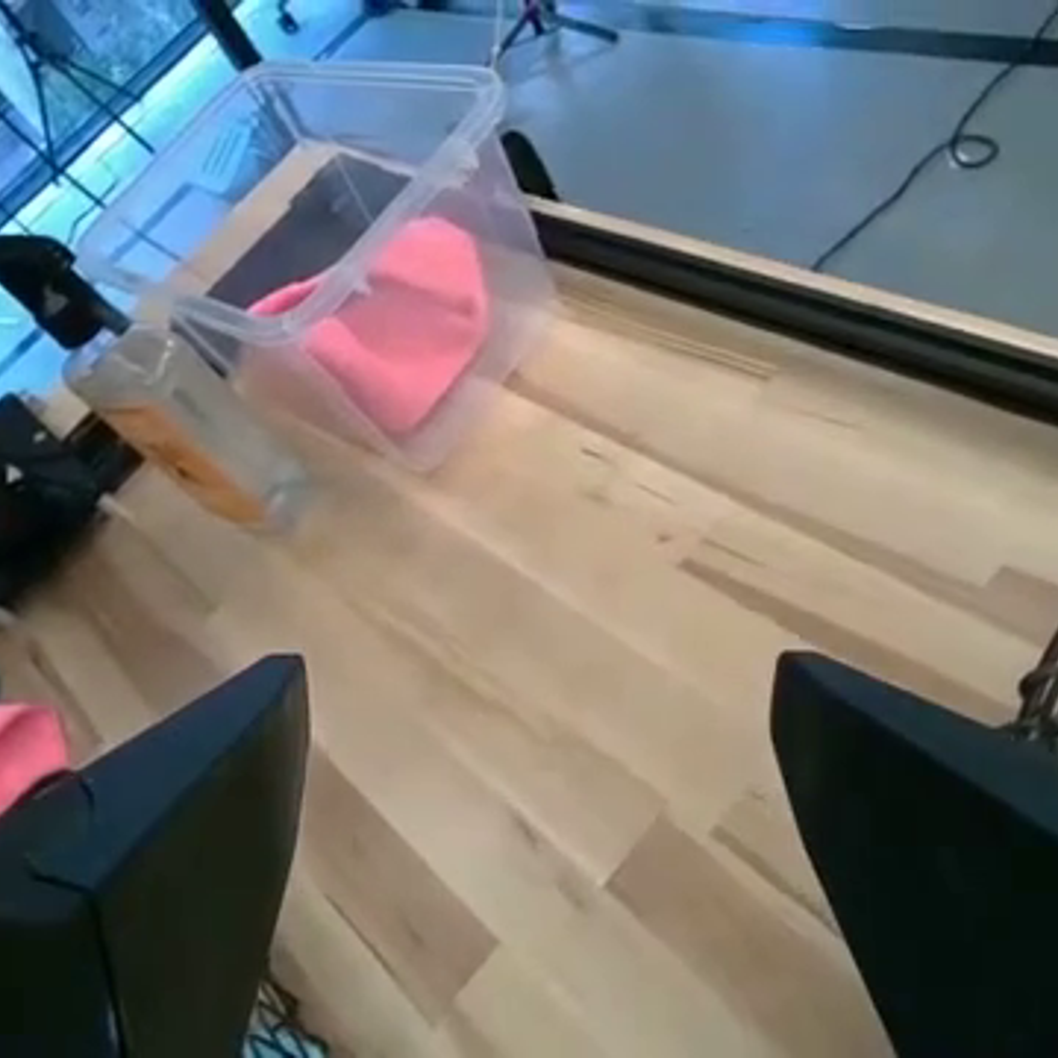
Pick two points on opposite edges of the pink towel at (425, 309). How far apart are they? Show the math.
Physical size ~ 10.6 cm
Opposite edges: (349, 395), (478, 251)
Size in pixels = sqrt((478 - 349)**2 + (395 - 251)**2) = 193 px
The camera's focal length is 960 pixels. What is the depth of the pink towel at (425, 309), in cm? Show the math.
Depth = focal length * physical size / size in pixels = 960 * 10.6 / 193 = 52.7 cm
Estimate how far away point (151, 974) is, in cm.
6.5
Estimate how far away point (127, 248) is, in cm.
61.9
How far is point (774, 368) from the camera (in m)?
0.492
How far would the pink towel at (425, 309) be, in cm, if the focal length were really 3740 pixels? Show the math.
Depth = focal length * physical size / size in pixels = 3740 * 10.6 / 193 = 205.4 cm
